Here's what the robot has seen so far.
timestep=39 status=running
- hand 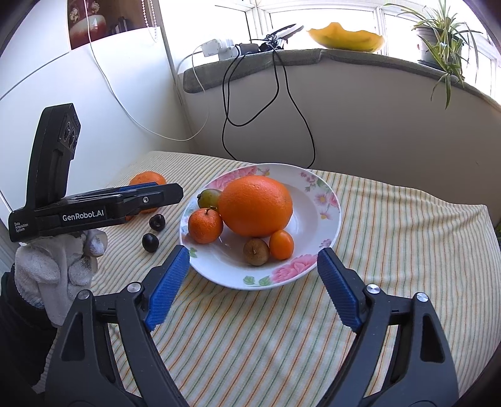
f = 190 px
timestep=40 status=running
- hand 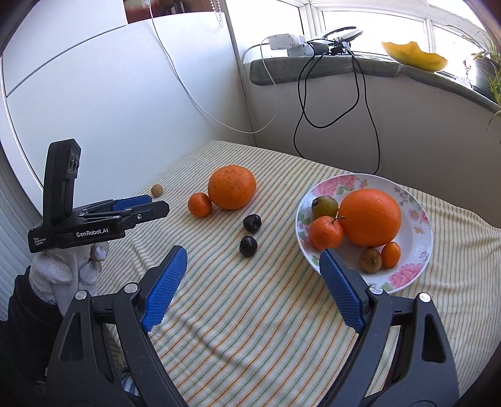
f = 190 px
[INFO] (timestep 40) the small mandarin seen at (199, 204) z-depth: 28.1 centimetres
